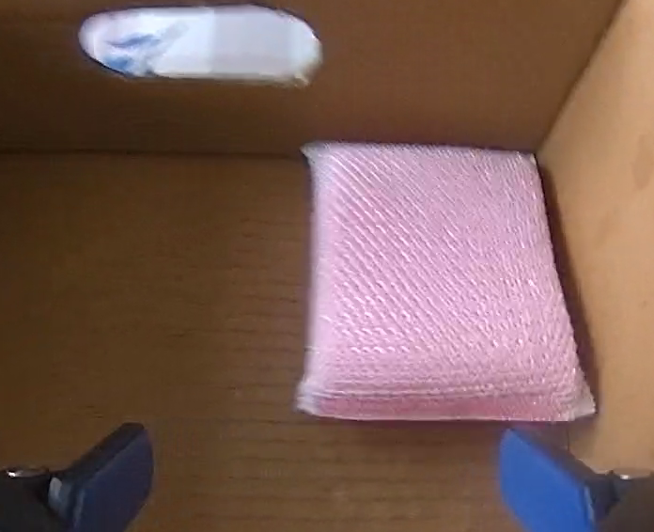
Operator: I'd like the distance from the camera to the spot at pixel (27, 259).
Robot: 10 inches
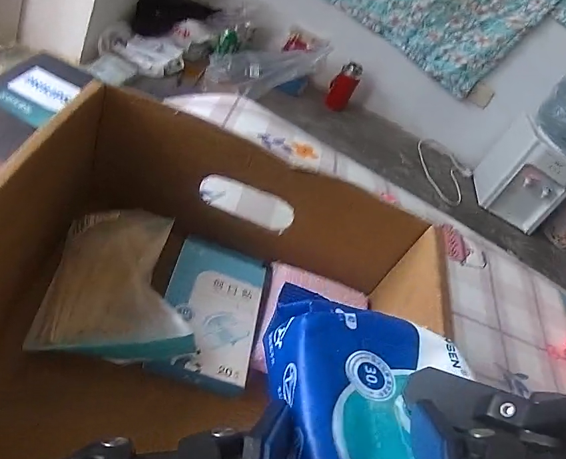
Operator: I'd like the distance from the camera to the spot at pixel (208, 100).
Robot: 25 inches
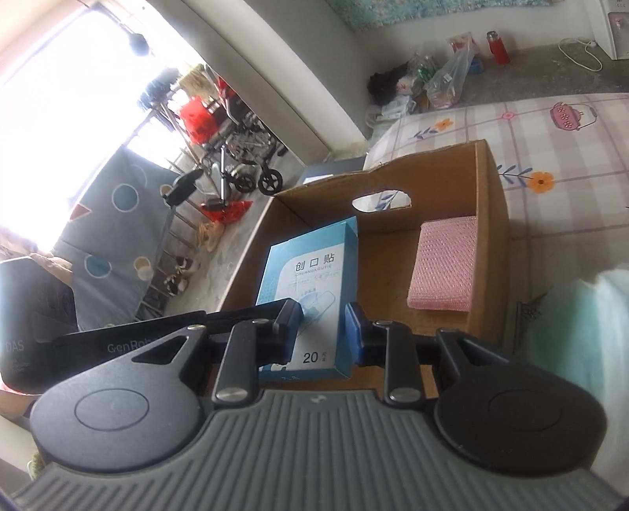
Operator: I'd like the distance from the camera to the spot at pixel (525, 48).
Robot: 43 inches
